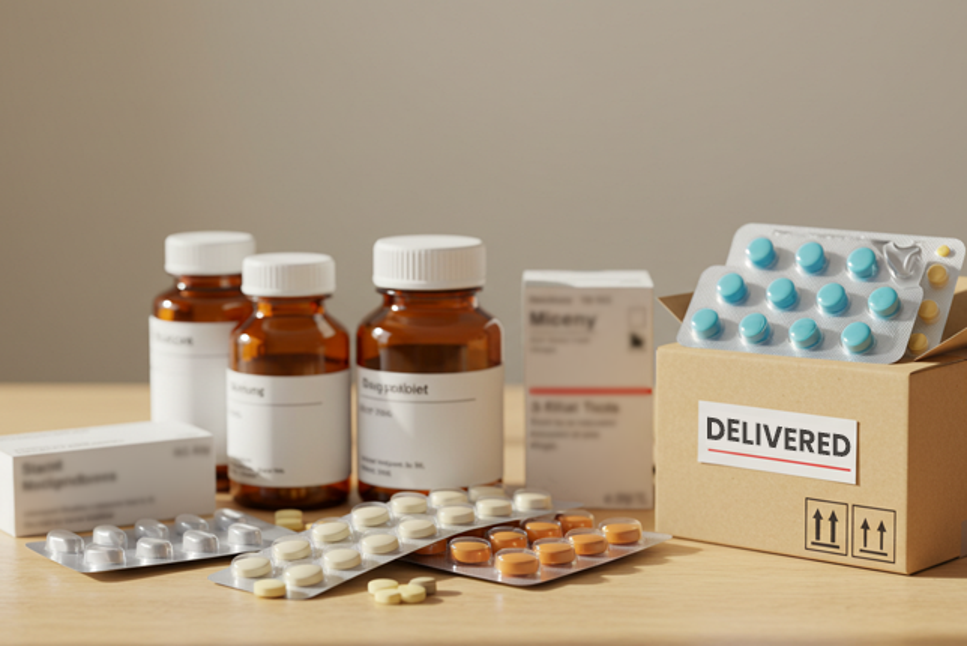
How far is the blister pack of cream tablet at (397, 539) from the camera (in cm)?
79.5
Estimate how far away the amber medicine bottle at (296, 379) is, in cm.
85.6
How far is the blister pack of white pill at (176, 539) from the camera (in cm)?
80.6
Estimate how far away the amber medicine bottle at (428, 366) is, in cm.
84.9
